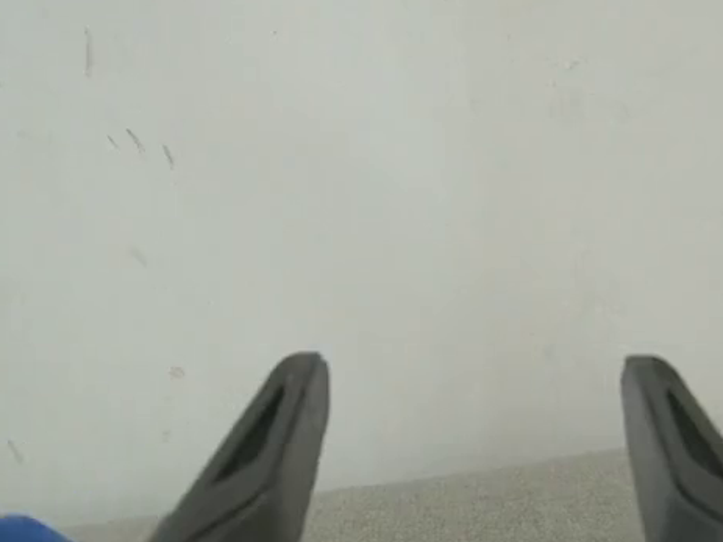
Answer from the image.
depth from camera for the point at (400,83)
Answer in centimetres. The estimated depth of the point at (400,83) from the camera is 50.5 centimetres.
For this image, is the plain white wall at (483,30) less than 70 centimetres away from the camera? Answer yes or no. yes
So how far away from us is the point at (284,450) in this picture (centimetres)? The point at (284,450) has a depth from the camera of 9.3 centimetres.
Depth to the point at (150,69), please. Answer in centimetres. The camera is separated from the point at (150,69) by 50.2 centimetres.
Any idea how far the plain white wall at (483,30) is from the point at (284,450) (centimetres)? The point at (284,450) lies at a distance from the plain white wall at (483,30) of about 44.7 centimetres.
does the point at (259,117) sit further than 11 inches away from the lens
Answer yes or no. yes
